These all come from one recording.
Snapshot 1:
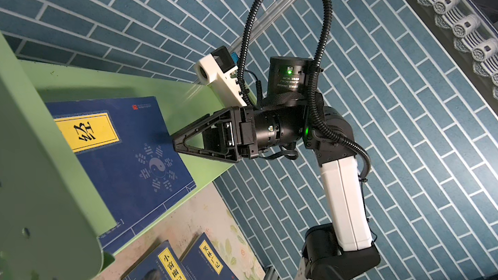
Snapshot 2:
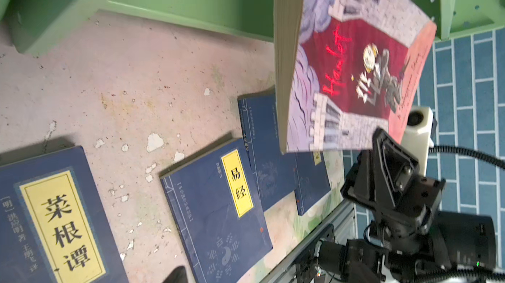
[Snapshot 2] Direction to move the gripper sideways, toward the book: right.
